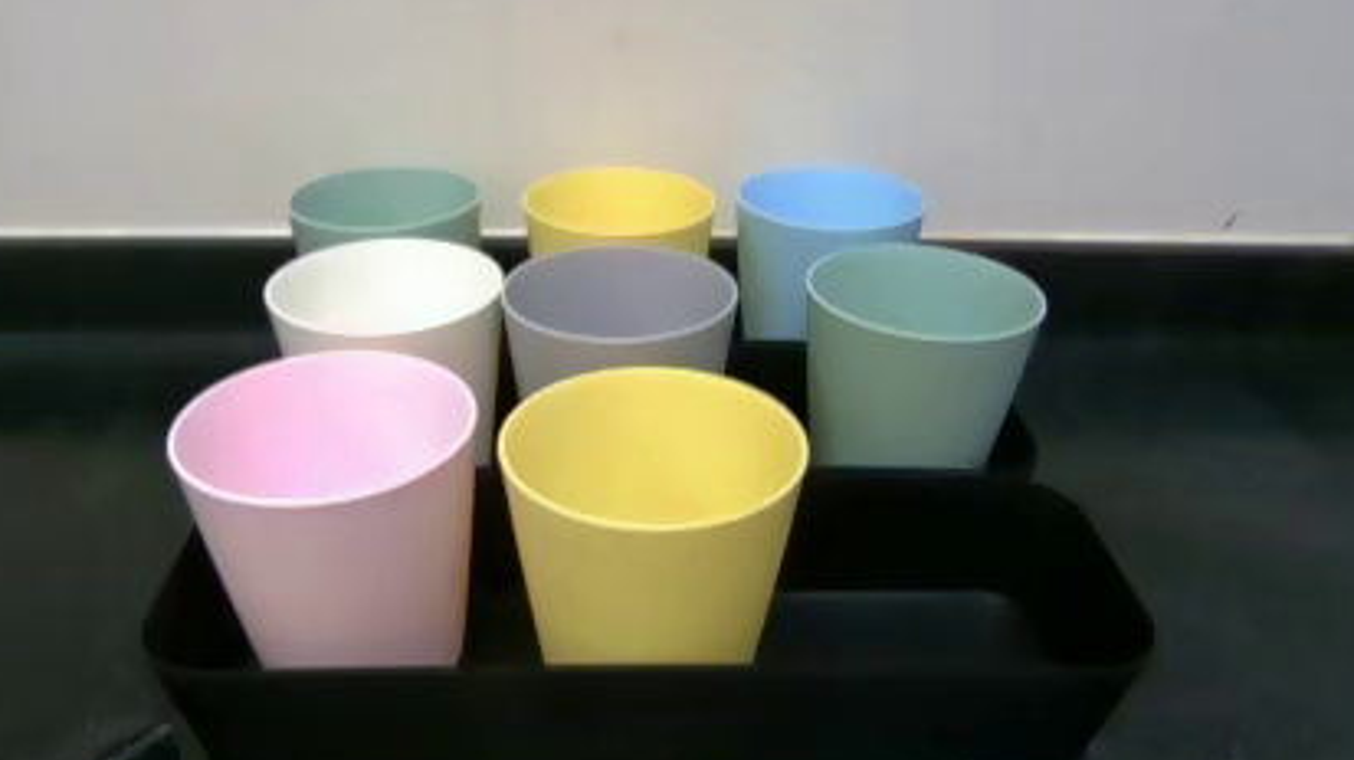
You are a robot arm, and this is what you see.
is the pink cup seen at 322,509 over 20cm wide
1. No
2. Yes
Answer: 1.
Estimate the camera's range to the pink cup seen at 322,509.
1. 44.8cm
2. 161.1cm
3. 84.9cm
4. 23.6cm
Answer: 4.
